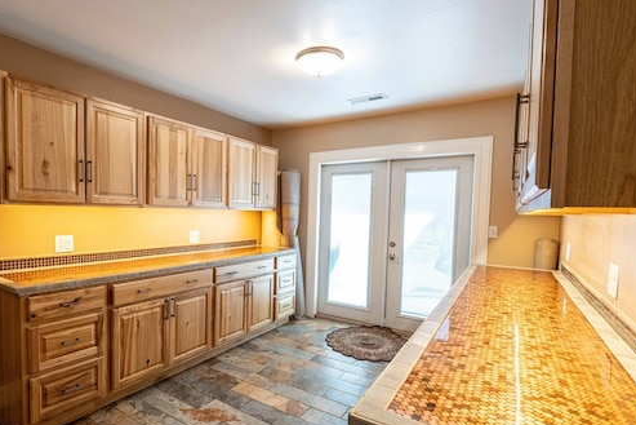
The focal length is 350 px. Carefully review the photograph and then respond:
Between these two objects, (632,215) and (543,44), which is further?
(632,215)

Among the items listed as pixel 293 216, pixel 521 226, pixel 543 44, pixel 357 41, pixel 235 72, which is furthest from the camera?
pixel 293 216

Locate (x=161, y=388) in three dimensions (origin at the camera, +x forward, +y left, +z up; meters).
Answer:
(2.47, 1.20, -1.34)

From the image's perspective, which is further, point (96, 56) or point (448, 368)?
point (96, 56)

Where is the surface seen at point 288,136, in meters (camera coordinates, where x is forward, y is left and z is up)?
(4.56, 0.41, 0.98)

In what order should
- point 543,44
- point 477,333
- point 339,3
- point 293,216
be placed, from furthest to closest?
1. point 293,216
2. point 339,3
3. point 477,333
4. point 543,44

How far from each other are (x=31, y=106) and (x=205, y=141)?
140cm

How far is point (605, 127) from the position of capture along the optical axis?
0.68m

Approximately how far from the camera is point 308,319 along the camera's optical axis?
4299mm

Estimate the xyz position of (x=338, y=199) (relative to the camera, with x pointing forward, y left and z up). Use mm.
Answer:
(4394, -231, 149)

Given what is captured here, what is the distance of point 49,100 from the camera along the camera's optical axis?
6.79 feet

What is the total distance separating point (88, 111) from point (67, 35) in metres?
0.47

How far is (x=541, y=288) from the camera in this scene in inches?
92.9

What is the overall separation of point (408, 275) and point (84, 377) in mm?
3186

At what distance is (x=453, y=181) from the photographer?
377cm

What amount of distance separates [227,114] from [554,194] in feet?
12.2

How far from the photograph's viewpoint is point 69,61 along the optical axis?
2.47 meters

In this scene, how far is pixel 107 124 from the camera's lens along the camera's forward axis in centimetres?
240

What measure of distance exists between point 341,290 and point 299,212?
1.11m

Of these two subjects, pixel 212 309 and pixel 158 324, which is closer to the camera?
pixel 158 324

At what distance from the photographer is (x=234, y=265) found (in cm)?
321

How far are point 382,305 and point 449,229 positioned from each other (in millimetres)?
1138

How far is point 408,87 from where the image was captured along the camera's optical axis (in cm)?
315
